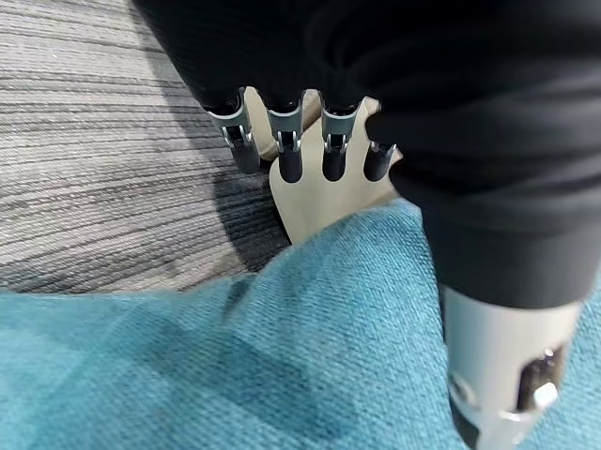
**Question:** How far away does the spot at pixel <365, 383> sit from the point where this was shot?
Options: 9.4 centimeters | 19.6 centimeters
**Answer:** 9.4 centimeters

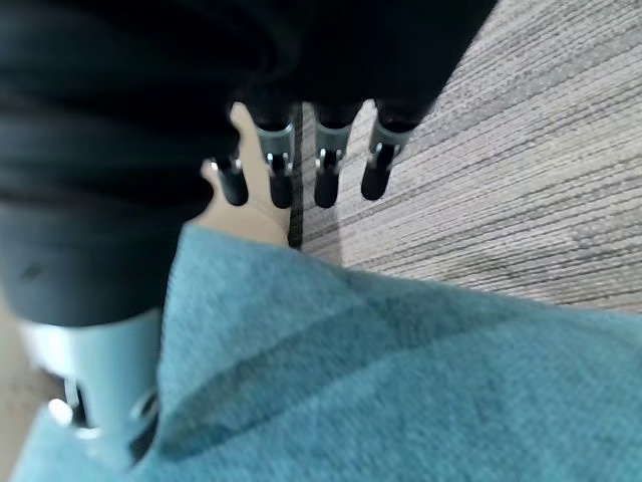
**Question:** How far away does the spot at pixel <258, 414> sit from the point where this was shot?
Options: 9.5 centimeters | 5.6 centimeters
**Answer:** 9.5 centimeters

